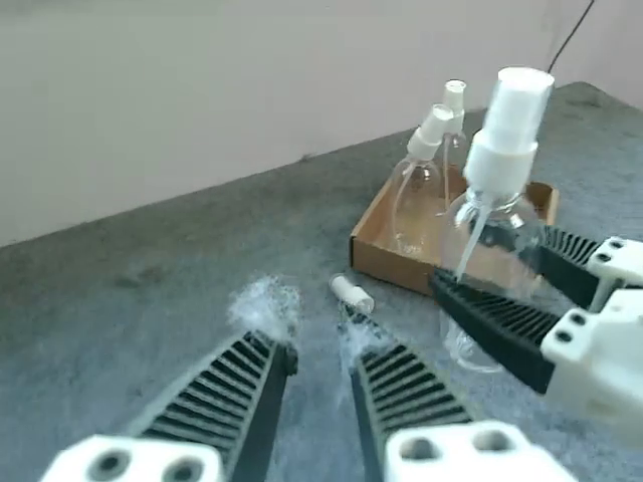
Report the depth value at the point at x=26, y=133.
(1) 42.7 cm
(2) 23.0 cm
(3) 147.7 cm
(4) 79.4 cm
1
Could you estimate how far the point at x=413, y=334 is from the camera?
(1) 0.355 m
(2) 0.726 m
1
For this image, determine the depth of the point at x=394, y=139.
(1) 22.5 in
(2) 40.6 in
1
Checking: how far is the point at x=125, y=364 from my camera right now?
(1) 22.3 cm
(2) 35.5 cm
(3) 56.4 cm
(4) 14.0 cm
2
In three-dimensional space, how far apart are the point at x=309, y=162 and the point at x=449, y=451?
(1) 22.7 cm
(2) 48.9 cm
2
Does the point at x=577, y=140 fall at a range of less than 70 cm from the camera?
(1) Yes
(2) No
1
